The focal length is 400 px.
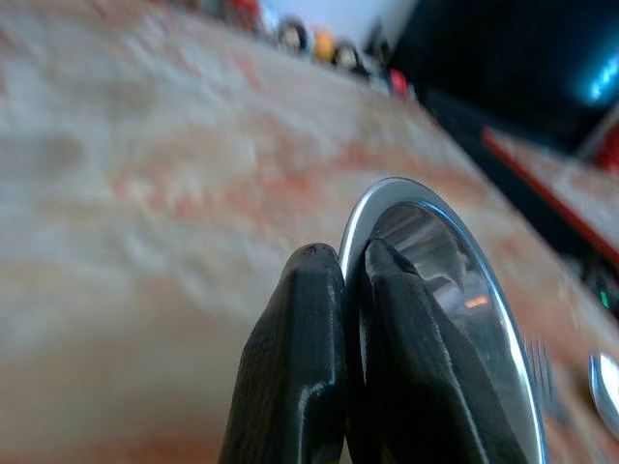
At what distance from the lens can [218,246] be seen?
237 mm

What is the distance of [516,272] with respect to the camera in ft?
1.20

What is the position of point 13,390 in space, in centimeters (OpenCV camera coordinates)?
(-10.5, 5.5, 13.6)

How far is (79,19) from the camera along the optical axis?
0.47 metres

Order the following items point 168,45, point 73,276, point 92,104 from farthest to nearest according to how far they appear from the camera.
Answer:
point 168,45 → point 92,104 → point 73,276

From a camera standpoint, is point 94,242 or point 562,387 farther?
point 562,387

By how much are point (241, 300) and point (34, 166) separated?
0.493ft

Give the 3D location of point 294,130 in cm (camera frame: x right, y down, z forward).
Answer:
(-2.1, -11.2, 43.4)

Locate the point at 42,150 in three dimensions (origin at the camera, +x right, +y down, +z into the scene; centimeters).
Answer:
(-17.2, -5.2, 24.7)

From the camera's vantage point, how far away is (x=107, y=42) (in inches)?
17.35

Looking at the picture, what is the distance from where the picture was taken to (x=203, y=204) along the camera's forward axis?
0.27 metres

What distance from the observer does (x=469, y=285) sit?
0.16m

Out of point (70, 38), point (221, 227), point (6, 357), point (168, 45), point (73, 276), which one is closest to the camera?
point (6, 357)

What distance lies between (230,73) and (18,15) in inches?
8.80

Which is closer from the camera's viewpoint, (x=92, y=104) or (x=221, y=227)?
(x=221, y=227)

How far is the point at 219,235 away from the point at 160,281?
55 mm

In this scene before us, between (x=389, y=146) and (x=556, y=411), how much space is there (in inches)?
13.99

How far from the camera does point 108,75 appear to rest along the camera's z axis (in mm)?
370

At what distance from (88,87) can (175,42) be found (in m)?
0.24

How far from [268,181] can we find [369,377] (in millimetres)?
271

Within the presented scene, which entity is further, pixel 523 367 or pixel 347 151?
pixel 347 151

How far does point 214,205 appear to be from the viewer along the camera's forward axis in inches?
10.58

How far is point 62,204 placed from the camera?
0.22 meters
